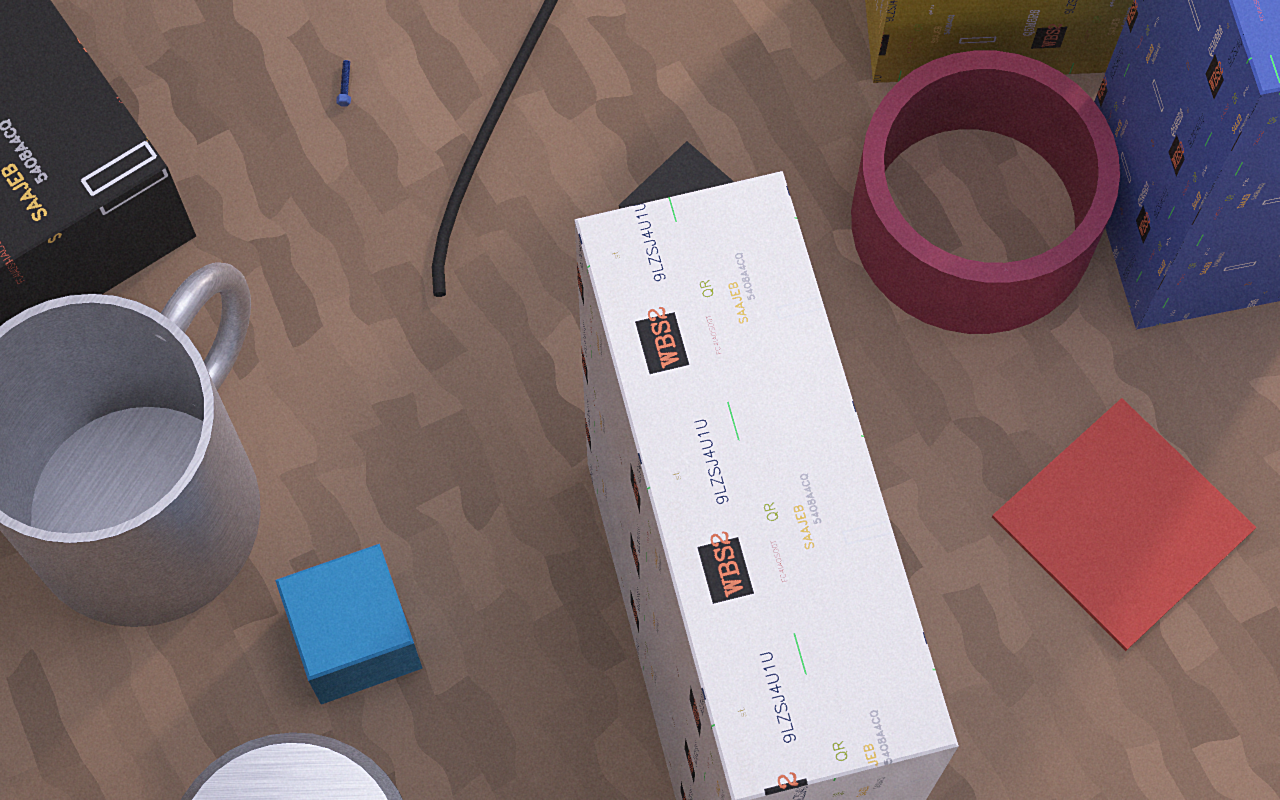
Estimate, in the real 3D scene, the distance from the cube at (x=348, y=624) to the tile at (x=1123, y=523). Give it in centimeters.
27.5 centimeters

Estimate, in the real 3D scene, the distance from point (x=632, y=442) to the mug at (x=125, y=449). Give it in centimeters.
27.8 centimeters

Estimate, in the real 3D scene, the distance from the bolt at (x=343, y=94) to point (x=1135, y=52). Give it in centimeters.
29.5 centimeters

Estimate, in the real 3D scene, the distance from point (x=1200, y=71) to point (x=61, y=491). Give it in centimeters.
41.7 centimeters

Estimate, in the real 3D scene, the distance from point (x=783, y=397) to point (x=1036, y=621). Give it in centimeters.
23.5 centimeters

How far away does the cube at (x=348, y=624) sit from the point where this was shot? Give it in centimeters.
80.1 centimeters

